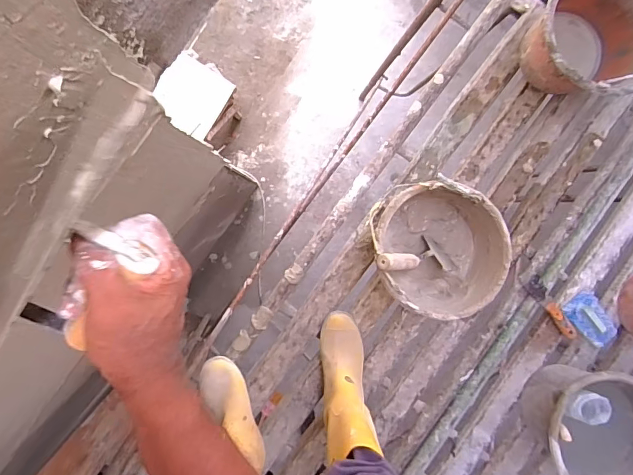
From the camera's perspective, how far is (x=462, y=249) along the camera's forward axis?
949mm

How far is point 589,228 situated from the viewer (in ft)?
3.597

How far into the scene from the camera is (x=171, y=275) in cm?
31.0

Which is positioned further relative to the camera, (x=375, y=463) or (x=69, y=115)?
(x=375, y=463)

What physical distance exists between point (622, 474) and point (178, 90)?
2.194 metres

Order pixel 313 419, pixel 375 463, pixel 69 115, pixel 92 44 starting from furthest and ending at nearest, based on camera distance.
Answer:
pixel 313 419, pixel 375 463, pixel 69 115, pixel 92 44

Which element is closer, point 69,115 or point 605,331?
point 69,115

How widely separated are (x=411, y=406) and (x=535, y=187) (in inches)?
24.95

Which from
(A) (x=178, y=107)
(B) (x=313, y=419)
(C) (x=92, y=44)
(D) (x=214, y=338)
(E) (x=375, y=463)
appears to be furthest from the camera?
(A) (x=178, y=107)

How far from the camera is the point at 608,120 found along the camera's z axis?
108.9 centimetres

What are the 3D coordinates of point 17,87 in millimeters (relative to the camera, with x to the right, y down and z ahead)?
(-159, -80, 219)

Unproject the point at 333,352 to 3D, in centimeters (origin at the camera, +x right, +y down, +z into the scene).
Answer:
(3.7, 25.7, 96.6)

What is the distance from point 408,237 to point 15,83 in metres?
0.807

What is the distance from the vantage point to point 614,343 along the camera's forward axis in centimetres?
111.2

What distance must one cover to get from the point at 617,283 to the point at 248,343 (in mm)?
959

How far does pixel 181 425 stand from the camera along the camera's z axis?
0.297 m

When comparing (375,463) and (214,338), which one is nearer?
(375,463)

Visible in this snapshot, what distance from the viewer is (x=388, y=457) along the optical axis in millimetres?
1070

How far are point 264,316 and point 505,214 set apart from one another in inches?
25.66

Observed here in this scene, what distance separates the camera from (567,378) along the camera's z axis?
0.965 meters

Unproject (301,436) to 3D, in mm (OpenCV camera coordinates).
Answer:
(-38, 481, 1053)

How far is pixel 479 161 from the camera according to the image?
41.12 inches

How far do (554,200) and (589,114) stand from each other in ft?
0.806
